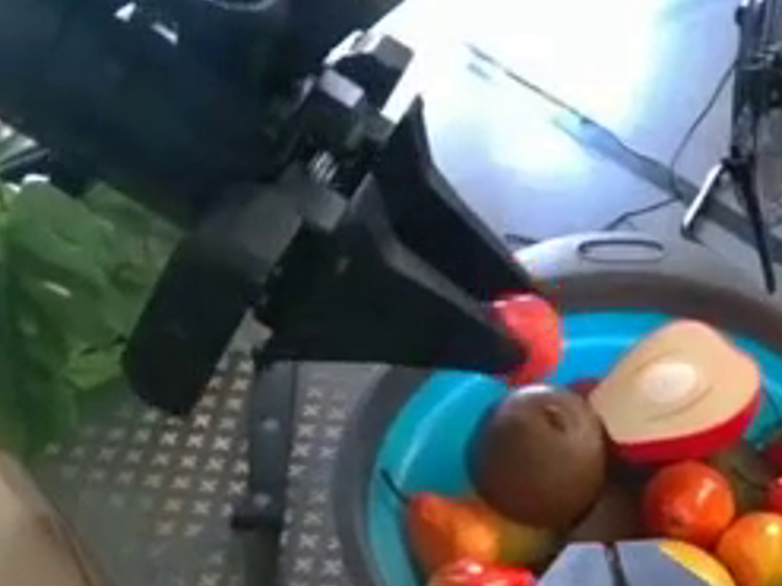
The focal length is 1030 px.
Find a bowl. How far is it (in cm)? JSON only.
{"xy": [622, 280], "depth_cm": 39.8}
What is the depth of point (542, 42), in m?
2.65
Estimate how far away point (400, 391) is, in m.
0.36
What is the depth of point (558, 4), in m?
2.78
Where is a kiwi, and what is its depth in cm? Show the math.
Pixel: (539, 448)
Edge pixels: (511, 517), (573, 393)
Size in pixels = √((573 - 511)² + (517 - 393)²) = 139 px
Physical size ≈ 4.8 cm
Distance from the camera = focal length × physical size / size in pixels = 1030 × 4.8 / 139 = 35.6 cm
